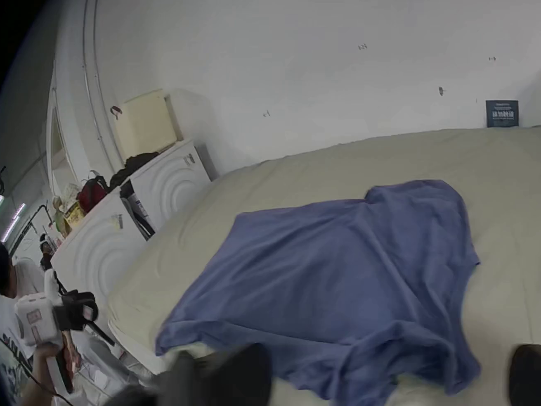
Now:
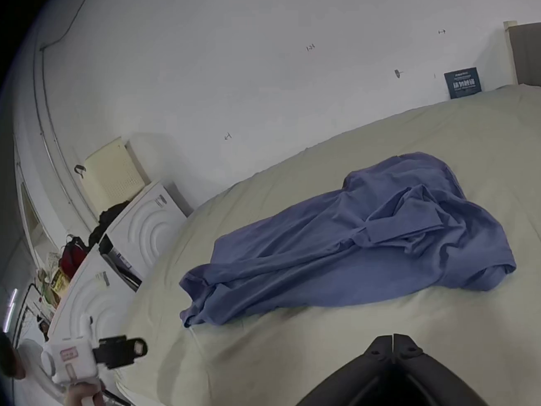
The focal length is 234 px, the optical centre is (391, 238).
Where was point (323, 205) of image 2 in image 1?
[343, 210]
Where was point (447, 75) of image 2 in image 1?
[488, 102]
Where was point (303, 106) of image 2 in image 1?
[344, 102]
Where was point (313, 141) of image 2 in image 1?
[346, 138]
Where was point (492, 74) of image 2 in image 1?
[532, 110]
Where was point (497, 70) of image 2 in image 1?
[538, 108]
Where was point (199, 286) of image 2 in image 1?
moved
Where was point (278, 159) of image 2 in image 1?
[310, 146]
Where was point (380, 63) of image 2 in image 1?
[426, 77]
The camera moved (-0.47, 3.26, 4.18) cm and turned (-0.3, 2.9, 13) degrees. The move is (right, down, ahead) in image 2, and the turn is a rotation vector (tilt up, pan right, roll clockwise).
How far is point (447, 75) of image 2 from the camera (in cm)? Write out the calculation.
Same point in image 1: (488, 102)
Lens distortion: too large to triangulate
Depth ≈ 96.2 cm
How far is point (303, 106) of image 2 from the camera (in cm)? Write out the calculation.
Same point in image 1: (344, 102)
Lens distortion: too large to triangulate
Depth ≈ 100.7 cm
